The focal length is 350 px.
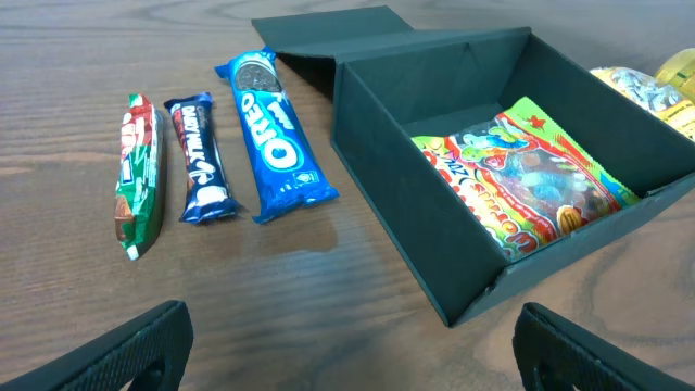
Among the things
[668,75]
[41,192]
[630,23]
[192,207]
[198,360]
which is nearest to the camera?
[198,360]

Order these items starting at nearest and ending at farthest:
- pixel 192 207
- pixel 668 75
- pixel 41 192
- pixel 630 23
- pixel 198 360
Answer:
pixel 198 360 → pixel 192 207 → pixel 41 192 → pixel 668 75 → pixel 630 23

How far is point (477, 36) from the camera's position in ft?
1.00

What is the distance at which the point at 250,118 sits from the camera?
26.9 cm

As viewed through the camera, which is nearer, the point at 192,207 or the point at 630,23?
the point at 192,207

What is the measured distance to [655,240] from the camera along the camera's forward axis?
28.5 centimetres

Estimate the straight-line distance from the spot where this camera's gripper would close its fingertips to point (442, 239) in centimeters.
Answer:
12.0

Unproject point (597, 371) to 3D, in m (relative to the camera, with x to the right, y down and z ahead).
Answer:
(0.046, 0.032, 0.064)

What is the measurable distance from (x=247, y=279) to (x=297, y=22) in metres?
0.36

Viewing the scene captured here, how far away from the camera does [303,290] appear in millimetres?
224

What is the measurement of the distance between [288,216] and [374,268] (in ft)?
0.24

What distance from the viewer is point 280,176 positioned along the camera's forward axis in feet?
0.79

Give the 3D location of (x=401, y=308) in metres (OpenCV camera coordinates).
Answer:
(0.033, 0.071, 0.224)

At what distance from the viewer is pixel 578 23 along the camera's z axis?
561 mm

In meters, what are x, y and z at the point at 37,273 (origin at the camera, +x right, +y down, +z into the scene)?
(-0.189, 0.046, 0.212)

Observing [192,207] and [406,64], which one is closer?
[192,207]

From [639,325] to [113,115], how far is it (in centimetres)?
43.7

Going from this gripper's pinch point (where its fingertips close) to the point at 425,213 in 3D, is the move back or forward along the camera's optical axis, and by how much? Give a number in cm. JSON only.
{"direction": "forward", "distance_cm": 11.6}

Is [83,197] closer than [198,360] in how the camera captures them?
No

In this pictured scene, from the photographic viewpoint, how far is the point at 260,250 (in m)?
0.24

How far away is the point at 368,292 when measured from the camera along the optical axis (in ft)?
0.75

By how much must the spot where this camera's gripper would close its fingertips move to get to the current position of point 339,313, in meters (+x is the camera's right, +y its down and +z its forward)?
(-0.006, 0.038, 0.122)

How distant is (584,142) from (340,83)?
21.8 centimetres

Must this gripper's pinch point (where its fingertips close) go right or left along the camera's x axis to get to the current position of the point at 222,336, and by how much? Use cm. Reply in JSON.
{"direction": "left", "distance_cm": 7.2}

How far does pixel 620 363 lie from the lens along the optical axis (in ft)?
0.20

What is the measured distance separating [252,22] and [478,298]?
16.35 inches

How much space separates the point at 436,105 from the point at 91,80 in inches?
12.97
